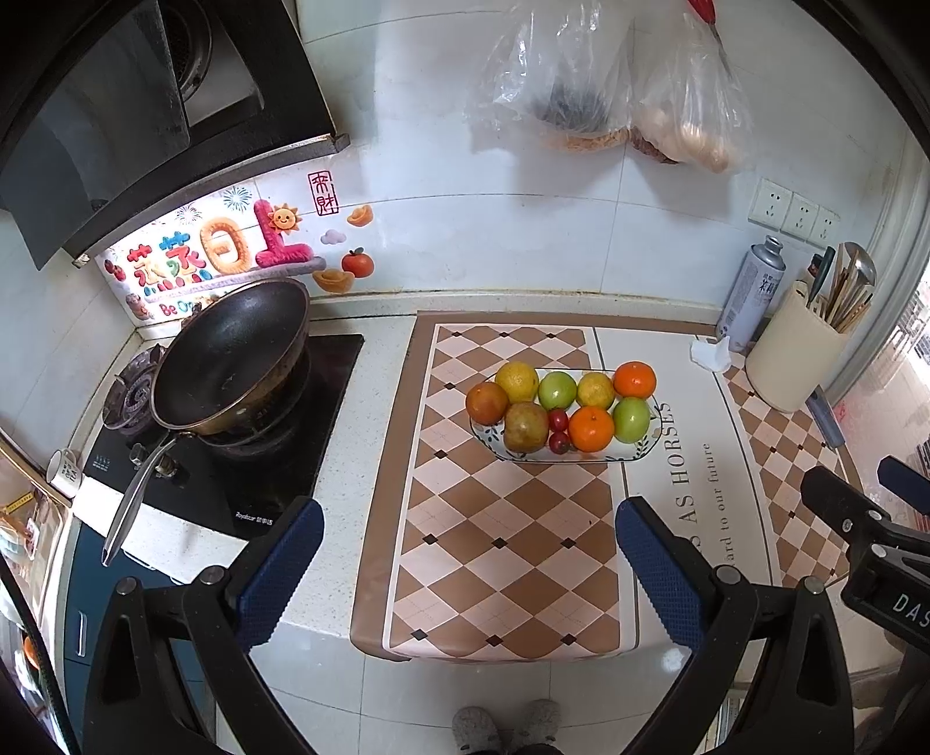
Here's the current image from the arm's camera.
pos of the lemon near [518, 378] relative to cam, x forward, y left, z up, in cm 47.5, -6.8, 2.1
